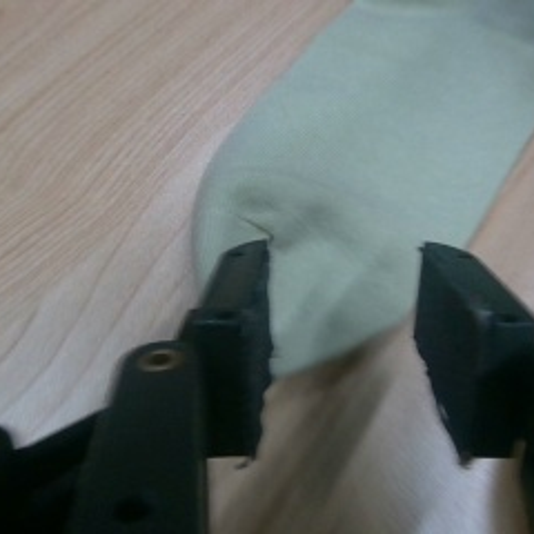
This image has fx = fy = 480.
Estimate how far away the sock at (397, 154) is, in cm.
15.7
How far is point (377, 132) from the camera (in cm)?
15.2
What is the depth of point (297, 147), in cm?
14.5
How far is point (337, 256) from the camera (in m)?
0.130
